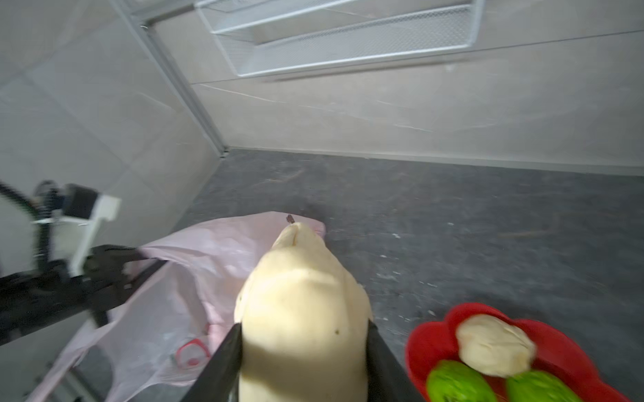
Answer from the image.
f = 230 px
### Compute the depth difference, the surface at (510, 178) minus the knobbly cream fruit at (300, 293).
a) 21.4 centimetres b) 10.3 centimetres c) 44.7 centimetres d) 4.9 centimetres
c

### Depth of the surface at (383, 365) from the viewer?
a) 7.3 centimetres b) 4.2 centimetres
a

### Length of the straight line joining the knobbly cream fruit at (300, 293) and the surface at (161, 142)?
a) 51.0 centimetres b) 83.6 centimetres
b

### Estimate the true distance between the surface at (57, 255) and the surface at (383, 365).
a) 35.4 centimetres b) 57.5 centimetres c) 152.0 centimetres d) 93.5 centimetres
a

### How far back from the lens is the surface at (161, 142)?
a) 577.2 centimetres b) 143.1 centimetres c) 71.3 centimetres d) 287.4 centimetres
c

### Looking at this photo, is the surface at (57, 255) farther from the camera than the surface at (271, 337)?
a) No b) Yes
b

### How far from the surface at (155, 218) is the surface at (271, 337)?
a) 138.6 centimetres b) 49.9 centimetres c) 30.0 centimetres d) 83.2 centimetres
d

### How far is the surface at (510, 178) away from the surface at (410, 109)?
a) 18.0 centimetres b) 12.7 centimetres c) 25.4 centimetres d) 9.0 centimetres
c

